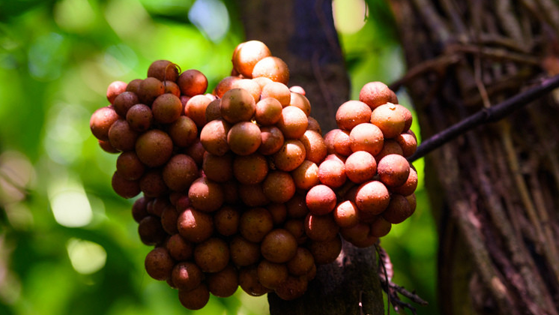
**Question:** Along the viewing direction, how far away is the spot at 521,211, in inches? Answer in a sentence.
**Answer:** The spot at 521,211 lies at roughly 23.9 inches from the camera.

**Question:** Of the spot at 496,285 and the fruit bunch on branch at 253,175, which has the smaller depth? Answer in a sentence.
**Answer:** Measured from the camera, the closer of the spot at 496,285 and the fruit bunch on branch at 253,175 is the fruit bunch on branch at 253,175.

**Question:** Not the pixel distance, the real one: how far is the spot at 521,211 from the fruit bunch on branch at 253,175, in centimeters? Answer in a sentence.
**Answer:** The vector from the spot at 521,211 to the fruit bunch on branch at 253,175 has a length of 25.9 centimeters.

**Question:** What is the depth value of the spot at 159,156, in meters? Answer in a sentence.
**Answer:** In this image, the depth of the spot at 159,156 is roughly 0.466 meters.

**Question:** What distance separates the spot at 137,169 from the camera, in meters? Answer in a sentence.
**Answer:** The spot at 137,169 has a depth from the camera of 0.476 meters.

